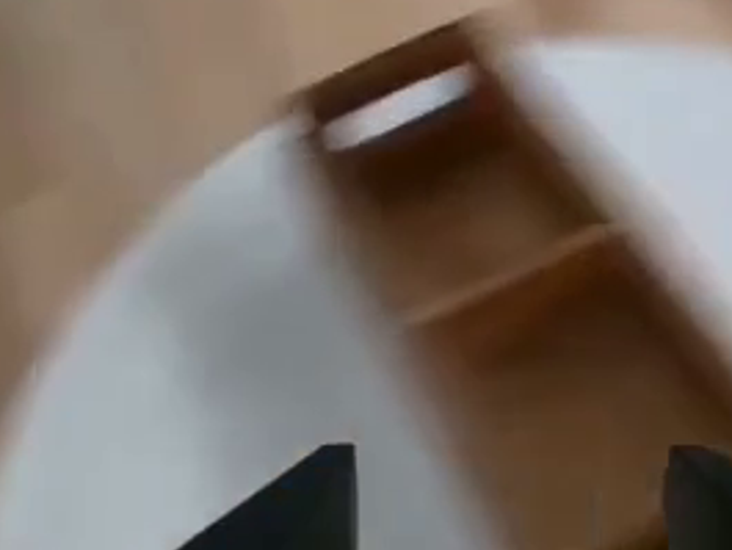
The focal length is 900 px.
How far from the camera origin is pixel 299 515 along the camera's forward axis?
84 mm

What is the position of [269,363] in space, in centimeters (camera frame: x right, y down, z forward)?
(-3.1, 3.0, 30.5)

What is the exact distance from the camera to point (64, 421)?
309 mm

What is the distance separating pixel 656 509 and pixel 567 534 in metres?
0.025

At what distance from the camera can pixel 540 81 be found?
1.144 feet

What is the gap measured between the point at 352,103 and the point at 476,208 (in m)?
0.060

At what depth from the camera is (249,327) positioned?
0.314 metres

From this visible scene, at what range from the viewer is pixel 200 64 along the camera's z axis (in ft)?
1.295

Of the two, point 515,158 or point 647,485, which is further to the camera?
point 515,158

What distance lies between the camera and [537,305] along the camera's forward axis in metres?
0.259

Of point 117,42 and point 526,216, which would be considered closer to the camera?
point 526,216

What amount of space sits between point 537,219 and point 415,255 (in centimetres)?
4.3

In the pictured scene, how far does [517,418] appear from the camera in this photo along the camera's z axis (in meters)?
0.266

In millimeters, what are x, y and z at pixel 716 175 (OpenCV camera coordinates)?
(123, -35, 308)

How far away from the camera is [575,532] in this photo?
0.243 meters

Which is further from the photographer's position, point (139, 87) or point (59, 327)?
point (139, 87)

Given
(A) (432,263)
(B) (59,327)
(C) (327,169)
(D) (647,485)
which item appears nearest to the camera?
(D) (647,485)

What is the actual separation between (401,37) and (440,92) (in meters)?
0.081

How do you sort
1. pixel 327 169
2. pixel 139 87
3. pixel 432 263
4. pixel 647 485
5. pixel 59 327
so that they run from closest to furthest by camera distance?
pixel 647 485 → pixel 327 169 → pixel 432 263 → pixel 59 327 → pixel 139 87

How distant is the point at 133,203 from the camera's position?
0.358 meters

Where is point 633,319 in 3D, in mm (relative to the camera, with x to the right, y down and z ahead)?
(82, 13, 270)

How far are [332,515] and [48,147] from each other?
33.1 centimetres

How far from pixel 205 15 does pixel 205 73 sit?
0.119 feet
